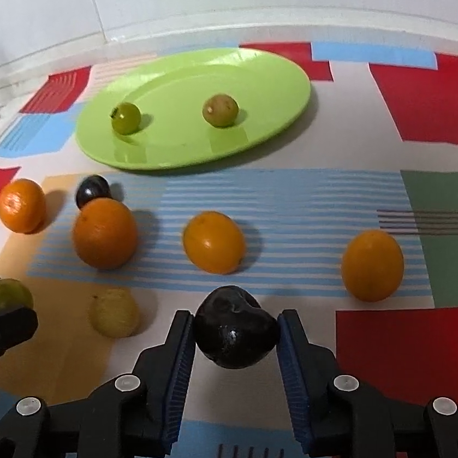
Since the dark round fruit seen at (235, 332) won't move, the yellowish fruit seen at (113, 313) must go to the right in the image to meet it.
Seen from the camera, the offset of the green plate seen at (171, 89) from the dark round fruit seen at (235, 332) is 0.066 m left, 0.177 m up and 0.222 m forward.
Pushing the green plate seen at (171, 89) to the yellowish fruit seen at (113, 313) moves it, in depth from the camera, closer
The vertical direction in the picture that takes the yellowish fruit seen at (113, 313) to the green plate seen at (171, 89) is up.
